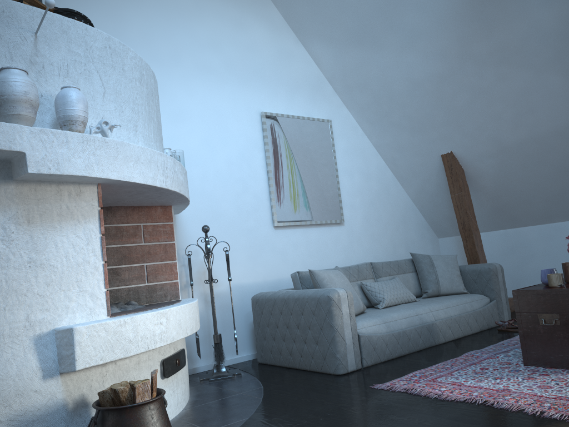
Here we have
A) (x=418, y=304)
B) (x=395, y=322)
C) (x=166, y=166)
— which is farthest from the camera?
(x=418, y=304)

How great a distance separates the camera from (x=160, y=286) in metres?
3.57

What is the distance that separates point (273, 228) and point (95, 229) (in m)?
2.52

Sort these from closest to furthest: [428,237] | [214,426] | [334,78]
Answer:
[214,426], [334,78], [428,237]

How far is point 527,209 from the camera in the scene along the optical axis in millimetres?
5454

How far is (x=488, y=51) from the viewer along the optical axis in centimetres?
449

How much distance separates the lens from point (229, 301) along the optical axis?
4.53 meters

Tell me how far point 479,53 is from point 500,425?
346 cm

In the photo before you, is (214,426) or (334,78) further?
(334,78)

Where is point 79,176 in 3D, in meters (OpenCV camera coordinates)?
(-1.01, -0.18, 2.43)

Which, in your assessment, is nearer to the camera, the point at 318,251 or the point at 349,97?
the point at 318,251

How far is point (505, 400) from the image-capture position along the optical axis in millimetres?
2532

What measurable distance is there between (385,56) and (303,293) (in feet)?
8.98

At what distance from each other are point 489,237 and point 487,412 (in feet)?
12.9

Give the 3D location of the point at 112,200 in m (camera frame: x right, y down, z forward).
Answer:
(-1.12, -0.09, 3.21)

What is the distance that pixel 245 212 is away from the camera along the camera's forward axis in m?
4.79

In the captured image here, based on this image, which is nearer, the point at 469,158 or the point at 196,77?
the point at 196,77

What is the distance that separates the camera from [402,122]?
18.3 feet

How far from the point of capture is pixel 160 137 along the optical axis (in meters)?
3.52

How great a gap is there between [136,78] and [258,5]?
2.61 meters

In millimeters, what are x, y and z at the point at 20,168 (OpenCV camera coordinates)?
(-1221, -209, 2277)

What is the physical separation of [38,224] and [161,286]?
4.31 feet

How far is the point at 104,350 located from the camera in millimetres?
2390
